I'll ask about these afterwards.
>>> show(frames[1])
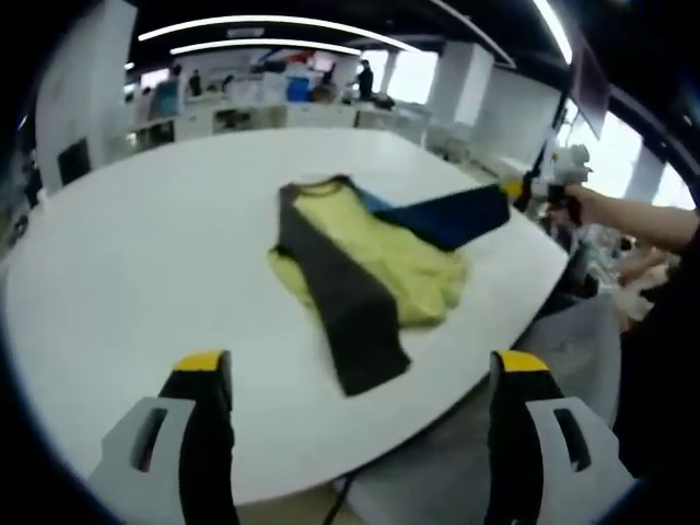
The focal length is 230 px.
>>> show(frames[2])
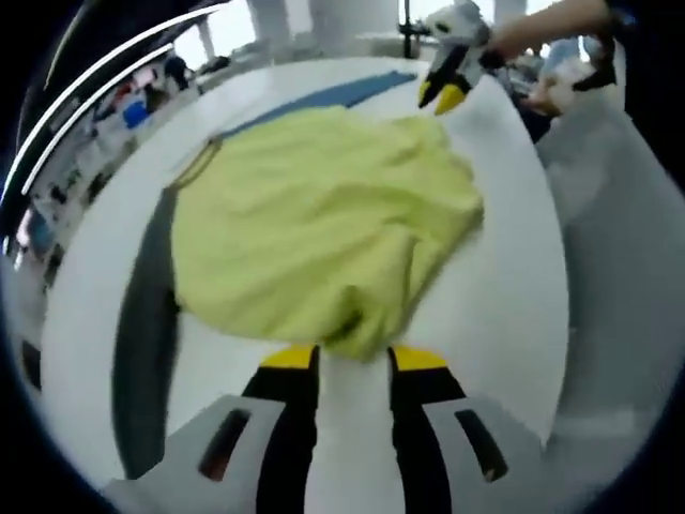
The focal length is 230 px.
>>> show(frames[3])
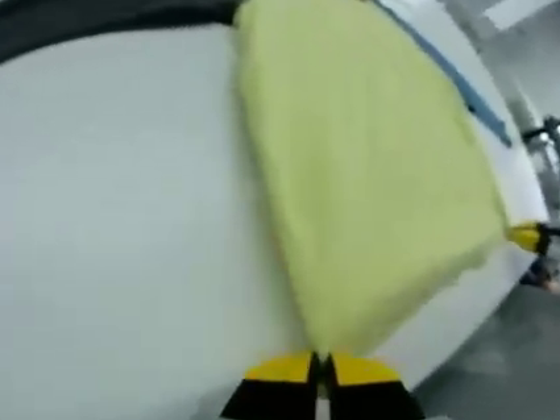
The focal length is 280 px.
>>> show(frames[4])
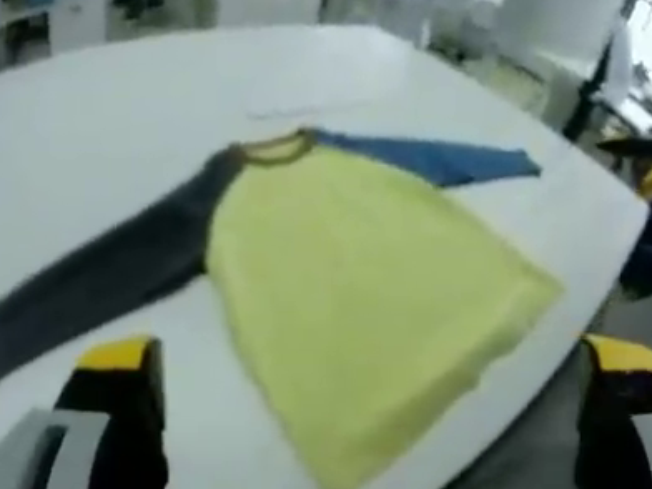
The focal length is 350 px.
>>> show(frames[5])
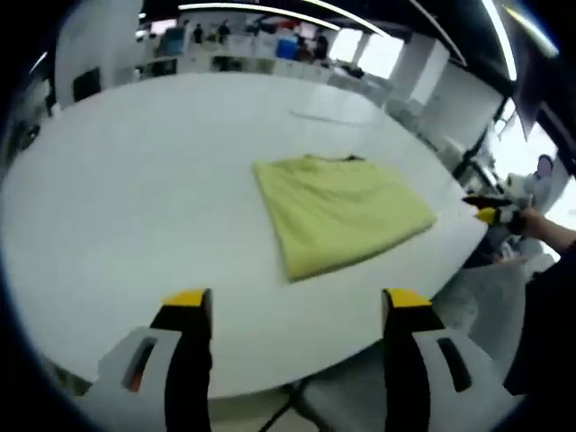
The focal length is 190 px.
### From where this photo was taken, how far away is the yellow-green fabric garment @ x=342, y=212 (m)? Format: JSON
{"result_m": 0.306}

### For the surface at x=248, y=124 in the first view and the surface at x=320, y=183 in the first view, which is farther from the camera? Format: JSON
{"result": "surface at x=248, y=124 in the first view"}

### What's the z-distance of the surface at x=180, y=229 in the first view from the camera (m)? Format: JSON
{"result_m": 0.342}

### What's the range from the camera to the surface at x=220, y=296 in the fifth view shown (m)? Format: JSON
{"result_m": 0.182}

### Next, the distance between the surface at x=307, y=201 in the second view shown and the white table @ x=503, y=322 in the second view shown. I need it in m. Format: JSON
{"result_m": 0.187}

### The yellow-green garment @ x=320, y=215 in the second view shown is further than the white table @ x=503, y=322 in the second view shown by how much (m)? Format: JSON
{"result_m": 0.060}

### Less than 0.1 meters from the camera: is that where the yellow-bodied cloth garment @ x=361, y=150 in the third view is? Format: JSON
{"result": false}

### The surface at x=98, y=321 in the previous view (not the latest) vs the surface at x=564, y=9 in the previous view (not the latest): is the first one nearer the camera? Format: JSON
{"result": true}

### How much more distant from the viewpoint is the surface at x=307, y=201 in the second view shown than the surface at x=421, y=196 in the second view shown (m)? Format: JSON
{"result_m": 0.035}

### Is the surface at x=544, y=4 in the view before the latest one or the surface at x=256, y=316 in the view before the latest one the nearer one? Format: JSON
{"result": "surface at x=256, y=316 in the view before the latest one"}

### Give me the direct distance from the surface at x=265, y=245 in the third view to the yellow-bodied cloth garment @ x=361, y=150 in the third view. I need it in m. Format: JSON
{"result_m": 0.100}

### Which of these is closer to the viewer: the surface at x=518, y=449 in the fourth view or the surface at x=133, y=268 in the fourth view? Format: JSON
{"result": "surface at x=518, y=449 in the fourth view"}

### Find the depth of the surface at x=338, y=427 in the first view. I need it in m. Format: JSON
{"result_m": 0.186}

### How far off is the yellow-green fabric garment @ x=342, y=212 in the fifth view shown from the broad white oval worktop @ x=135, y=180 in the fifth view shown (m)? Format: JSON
{"result_m": 0.357}

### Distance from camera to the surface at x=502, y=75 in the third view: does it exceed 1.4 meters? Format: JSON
{"result": true}

